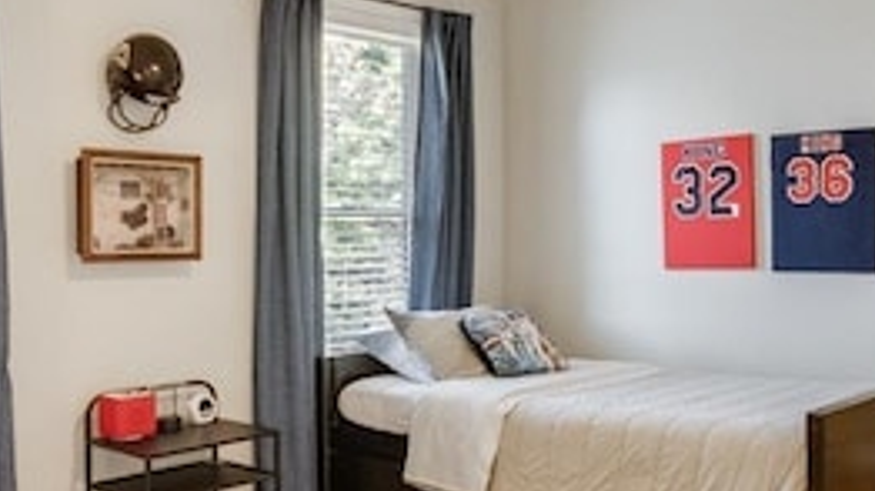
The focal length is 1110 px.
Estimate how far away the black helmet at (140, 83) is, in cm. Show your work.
Edge pixels: (144, 32), (144, 133)
Real span ≈ 33.4 cm
Span in pixels = 133 − 32 = 101 px
Distance from the camera = focal length × real span / span in pixels = 1110 × 33.4 / 101 = 367.1 cm
